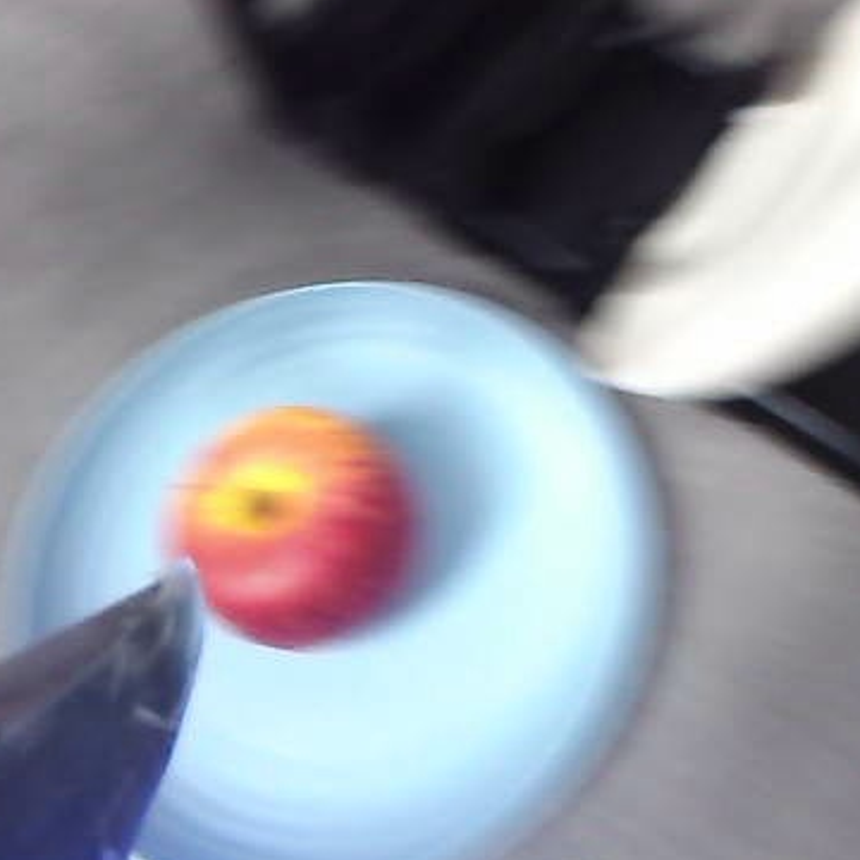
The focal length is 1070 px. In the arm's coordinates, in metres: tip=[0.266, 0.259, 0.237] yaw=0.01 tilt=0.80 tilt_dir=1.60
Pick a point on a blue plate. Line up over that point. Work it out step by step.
Blue plate: at (354, 772)
Going straight down, the gripper lands at: (565, 771)
Offset right in the picture ≈ -0.065 m
Offset up in the picture ≈ 0.000 m
Picture right, in the arm's axes = (cos(yaw), sin(yaw)) = (cos(0.01), sin(0.01)) = (1.000, 0.010)
Picture up, in the arm's axes = (-sin(yaw), cos(yaw)) = (-0.010, 1.000)
Move = offset right × picture right + offset up × picture up = -0.065 × (1.000, 0.010) + 0.000 × (-0.010, 1.000) = (-0.065, -0.001) m
Goal = tip + move = (0.266, 0.259) + (-0.065, -0.001) = (0.201, 0.258) m
Distance to move = √((-0.065)² + (-0.001)²) = 0.065 m
Lined up to begin with (within 0.02 m)? 0.065 ≥ 0.02, so no
